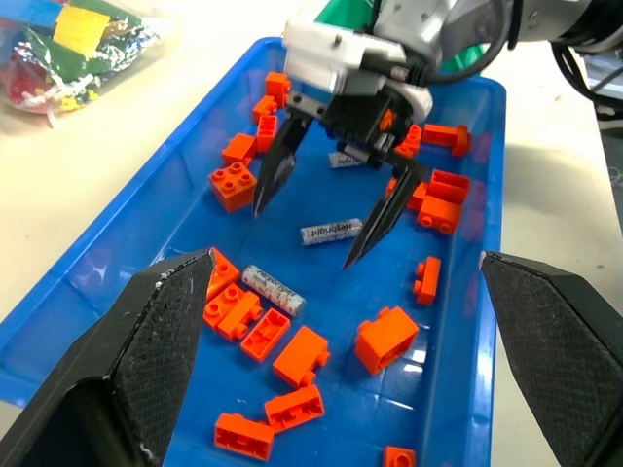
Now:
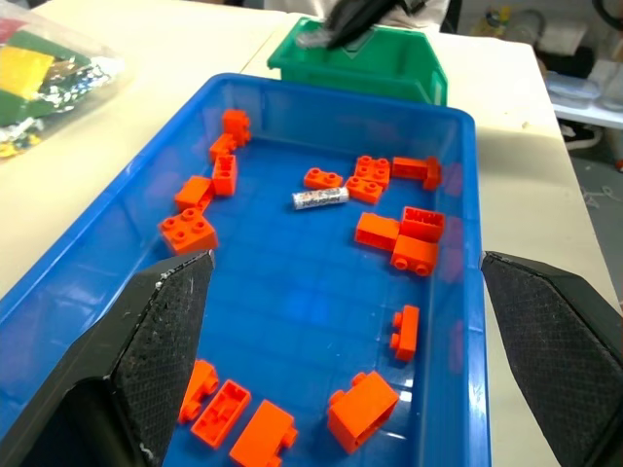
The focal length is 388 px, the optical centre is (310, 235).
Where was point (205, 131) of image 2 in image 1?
[250, 93]
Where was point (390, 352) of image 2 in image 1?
[412, 297]
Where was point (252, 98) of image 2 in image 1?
hidden
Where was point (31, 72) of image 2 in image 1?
[90, 31]
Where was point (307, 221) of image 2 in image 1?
[341, 178]
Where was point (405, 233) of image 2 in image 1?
[432, 194]
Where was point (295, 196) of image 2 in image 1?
[331, 155]
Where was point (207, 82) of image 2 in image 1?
[253, 45]
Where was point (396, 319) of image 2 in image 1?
[419, 269]
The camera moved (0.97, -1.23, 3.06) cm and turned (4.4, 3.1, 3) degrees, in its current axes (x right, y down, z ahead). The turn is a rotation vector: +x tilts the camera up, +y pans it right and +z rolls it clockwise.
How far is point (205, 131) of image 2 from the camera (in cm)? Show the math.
Match in image 1: (250, 93)
Lens distortion: small
Corrected for the turn = (250, 93) rotated by (-4.4, -3.1, -3) degrees = (224, 128)
Disparity in x = 224 - 205 = 19 px
Pixels from centre = 224 - 310 = -86 px
Depth = (focal length * move right - pixels from centre * move ahead) / disparity = (388 * 0.97 - (-86) * 3.06) / 19 = (376.36 - (-263.16)) / 19 = 639.52 / 19 = 33.7 cm
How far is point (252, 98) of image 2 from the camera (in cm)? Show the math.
Match in image 1: hidden, so can't triangulate
Depth: about 36.1 cm
